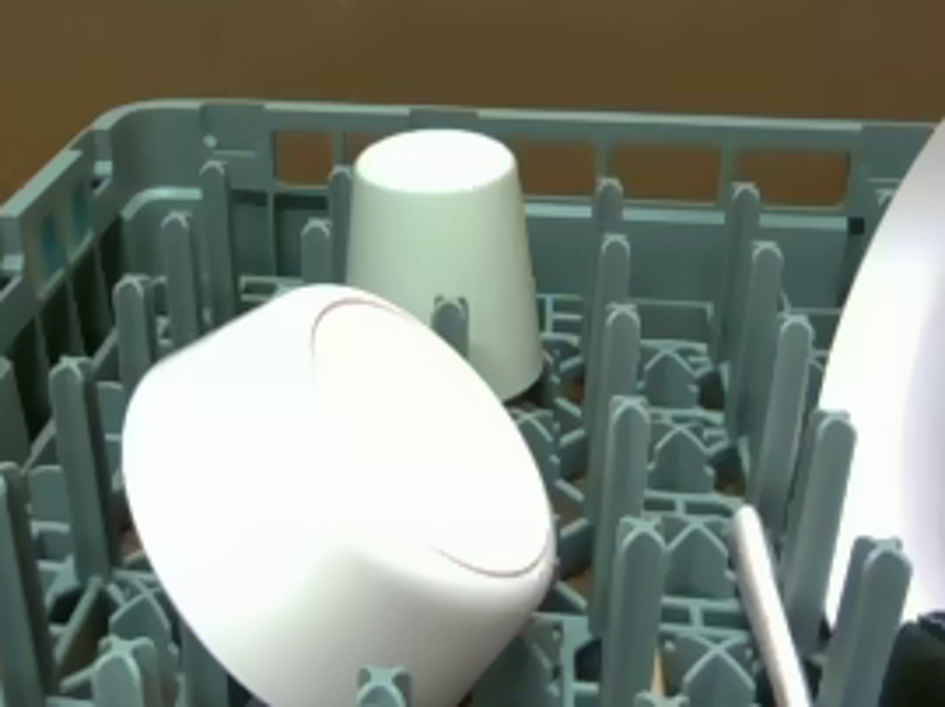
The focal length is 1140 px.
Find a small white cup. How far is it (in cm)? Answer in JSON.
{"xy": [435, 246], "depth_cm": 39.0}
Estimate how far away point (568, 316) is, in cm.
49.8
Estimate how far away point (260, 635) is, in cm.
25.0
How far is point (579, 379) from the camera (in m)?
0.46
